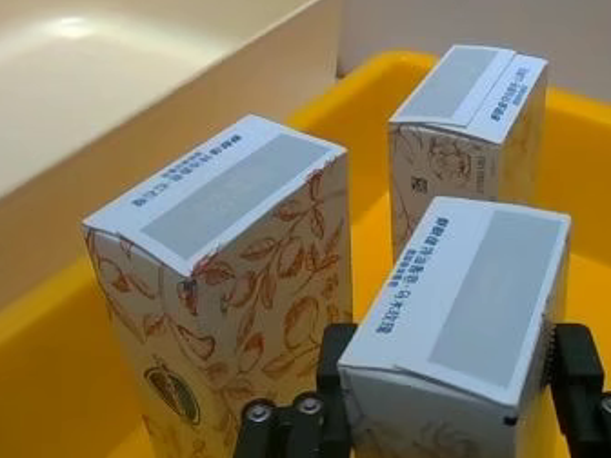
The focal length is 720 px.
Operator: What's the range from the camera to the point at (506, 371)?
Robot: 13.7 cm
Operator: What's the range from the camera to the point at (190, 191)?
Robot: 18.0 cm
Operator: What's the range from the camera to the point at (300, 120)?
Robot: 26.9 cm
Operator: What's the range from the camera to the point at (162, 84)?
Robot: 44.3 cm
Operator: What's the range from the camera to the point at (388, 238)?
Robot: 31.5 cm
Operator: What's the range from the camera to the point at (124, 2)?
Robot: 49.1 cm
